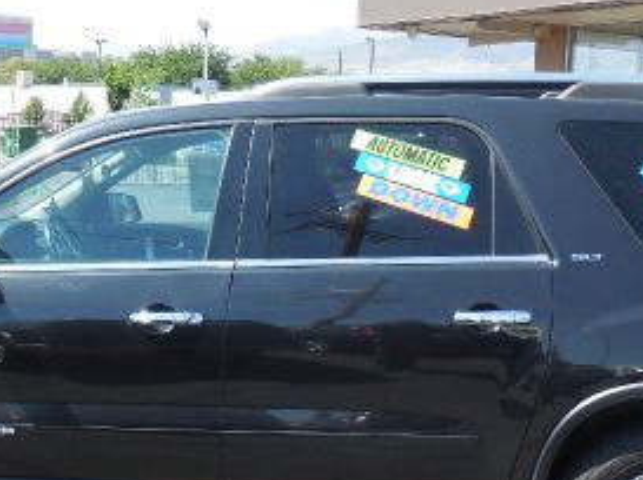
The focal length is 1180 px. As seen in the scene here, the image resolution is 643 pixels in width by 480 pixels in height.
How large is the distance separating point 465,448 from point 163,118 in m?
1.52

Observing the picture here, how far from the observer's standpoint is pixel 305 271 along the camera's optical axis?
3852 millimetres

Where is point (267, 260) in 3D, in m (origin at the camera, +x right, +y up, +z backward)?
(-0.18, -0.07, -3.90)

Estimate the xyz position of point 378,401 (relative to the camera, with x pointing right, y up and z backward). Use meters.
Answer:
(0.18, -0.52, -3.78)

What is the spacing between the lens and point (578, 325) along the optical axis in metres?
3.72

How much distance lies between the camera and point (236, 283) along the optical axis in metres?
3.87

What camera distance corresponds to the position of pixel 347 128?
4015mm

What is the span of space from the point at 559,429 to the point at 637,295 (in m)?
0.49

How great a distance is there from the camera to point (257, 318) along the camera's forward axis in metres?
3.82

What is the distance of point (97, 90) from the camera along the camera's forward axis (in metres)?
74.0

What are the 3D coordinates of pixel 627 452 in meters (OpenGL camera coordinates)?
(0.97, -0.67, -3.74)

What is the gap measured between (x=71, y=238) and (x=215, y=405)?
31.0 inches

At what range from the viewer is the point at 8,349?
3916mm

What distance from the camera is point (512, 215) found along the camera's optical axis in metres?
3.87

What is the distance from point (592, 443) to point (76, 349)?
5.63 ft

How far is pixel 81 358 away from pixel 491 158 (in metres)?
1.50

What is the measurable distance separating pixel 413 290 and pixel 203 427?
82cm

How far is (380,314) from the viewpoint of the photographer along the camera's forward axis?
3.78 metres
